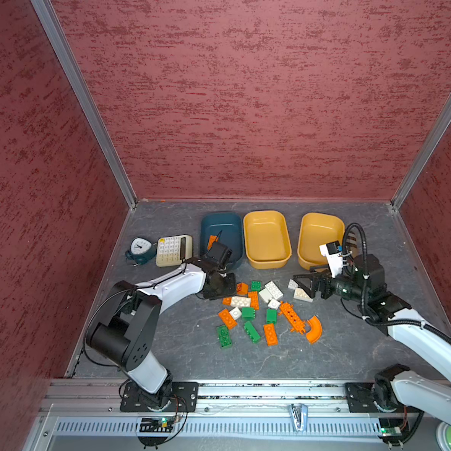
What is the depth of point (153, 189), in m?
1.241
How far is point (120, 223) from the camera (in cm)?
121.7
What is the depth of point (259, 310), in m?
0.911
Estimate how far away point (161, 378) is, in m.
0.636
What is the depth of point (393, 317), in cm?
58.3
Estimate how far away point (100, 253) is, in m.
1.033
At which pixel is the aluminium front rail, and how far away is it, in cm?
(74, 396), 76.0 cm
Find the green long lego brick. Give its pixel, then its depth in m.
(252, 332), 0.850 m
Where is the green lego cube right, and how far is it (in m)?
(271, 315), 0.874 m
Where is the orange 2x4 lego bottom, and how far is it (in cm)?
(271, 338), 85.2 cm
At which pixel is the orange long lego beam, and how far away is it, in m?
(287, 310), 0.904 m
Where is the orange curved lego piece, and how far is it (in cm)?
(314, 334), 86.1 cm
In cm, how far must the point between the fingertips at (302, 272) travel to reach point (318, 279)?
9.6
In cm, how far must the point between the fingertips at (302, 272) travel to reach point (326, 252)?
11.0
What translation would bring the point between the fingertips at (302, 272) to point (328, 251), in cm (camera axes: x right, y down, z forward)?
5.6, -6.9, -7.4
